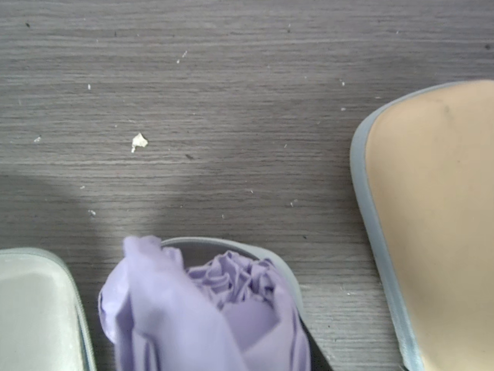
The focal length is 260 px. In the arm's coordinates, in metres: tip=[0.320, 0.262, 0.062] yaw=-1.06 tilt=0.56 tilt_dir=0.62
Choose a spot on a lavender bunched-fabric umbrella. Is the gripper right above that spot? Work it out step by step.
Lavender bunched-fabric umbrella: pixel (205, 333)
Going straight down, the gripper lands at: (241, 278)
Gap right in the picture ≈ -0.006 m
Gap up in the picture ≈ 0.008 m (measured in the arm's xy plane; from this camera angle, the point appears below the landing spot)
Picture right, in the arm's axes = (cos(yaw), sin(yaw)) = (cos(-1.06), sin(-1.06)) = (0.489, -0.872)
Picture up, in the arm's axes = (-sin(yaw), cos(yaw)) = (0.872, 0.489)
Move = gap right × picture right + gap up × picture up = -0.006 × (0.489, -0.872) + 0.008 × (0.872, 0.489) = (0.004, 0.009) m
New position = tip + move = (0.320, 0.262) + (0.004, 0.009) = (0.324, 0.271) m
Distance to move = √(0.004² + 0.009²) = 0.010 m
Lined up (within 0.02 m)? 0.010 < 0.02, so yes
